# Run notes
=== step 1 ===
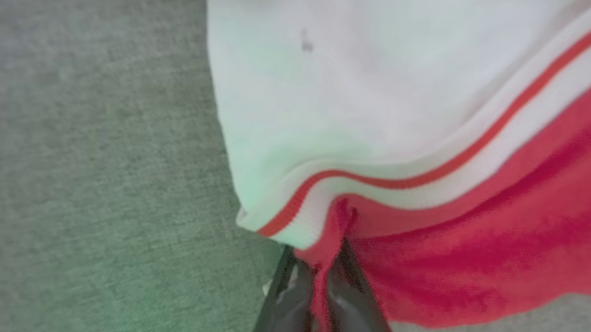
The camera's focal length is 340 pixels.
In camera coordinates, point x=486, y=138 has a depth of 85 millimeters.
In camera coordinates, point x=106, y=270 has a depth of 91 millimeters.
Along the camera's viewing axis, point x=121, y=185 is 88 millimeters out.
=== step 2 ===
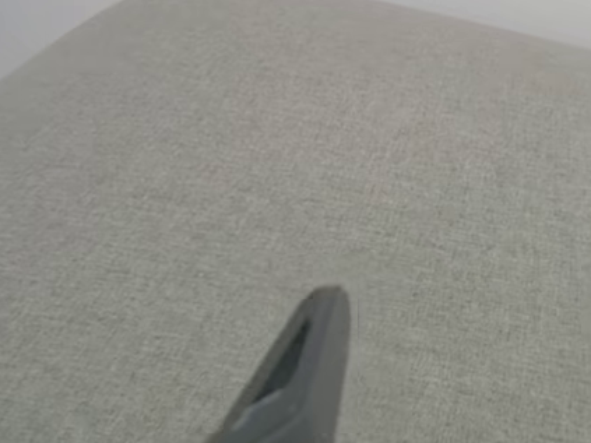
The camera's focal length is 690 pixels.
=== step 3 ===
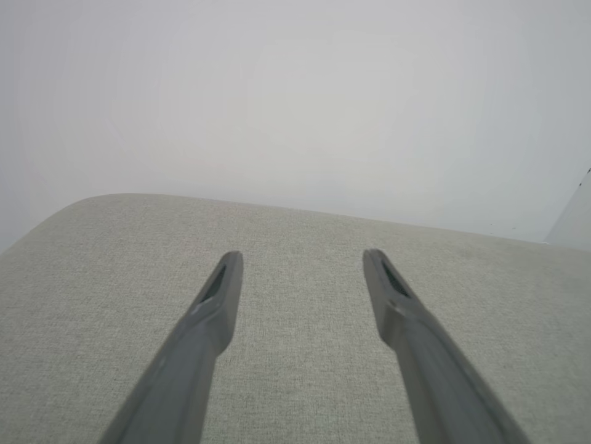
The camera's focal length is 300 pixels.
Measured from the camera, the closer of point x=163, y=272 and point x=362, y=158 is point x=163, y=272.
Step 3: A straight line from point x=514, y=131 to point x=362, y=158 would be 330 millimeters long.
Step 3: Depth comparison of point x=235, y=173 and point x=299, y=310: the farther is point x=235, y=173.
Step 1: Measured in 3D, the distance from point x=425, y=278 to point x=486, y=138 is 43 millimeters.
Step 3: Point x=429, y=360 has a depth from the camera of 62 millimeters.
